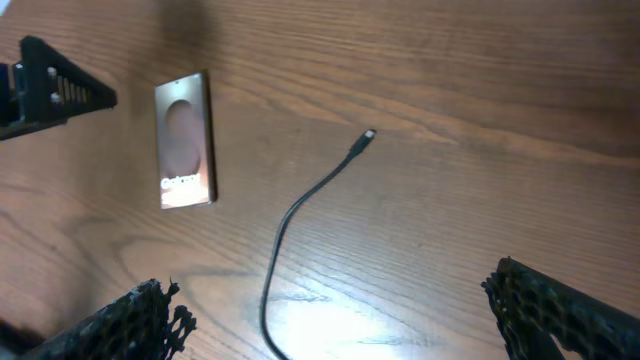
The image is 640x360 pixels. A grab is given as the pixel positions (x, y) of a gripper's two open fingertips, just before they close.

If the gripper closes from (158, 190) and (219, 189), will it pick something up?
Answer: Yes

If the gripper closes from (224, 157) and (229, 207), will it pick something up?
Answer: No

